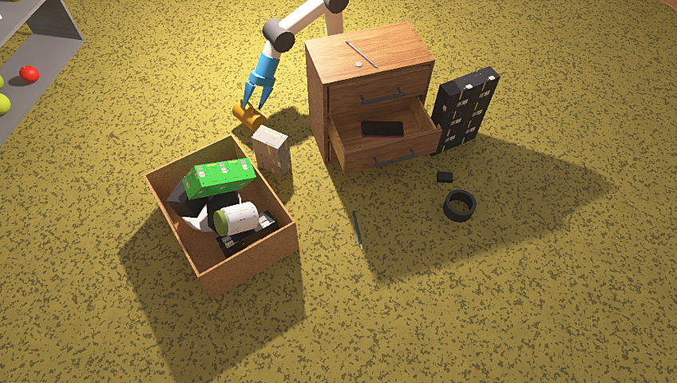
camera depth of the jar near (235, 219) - 1.23 meters.
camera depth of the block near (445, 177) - 1.54 meters.
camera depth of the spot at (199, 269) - 1.36 meters.
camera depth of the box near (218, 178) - 1.24 meters.
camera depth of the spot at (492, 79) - 1.40 meters.
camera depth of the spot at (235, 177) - 1.27 meters.
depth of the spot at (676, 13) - 2.11 meters.
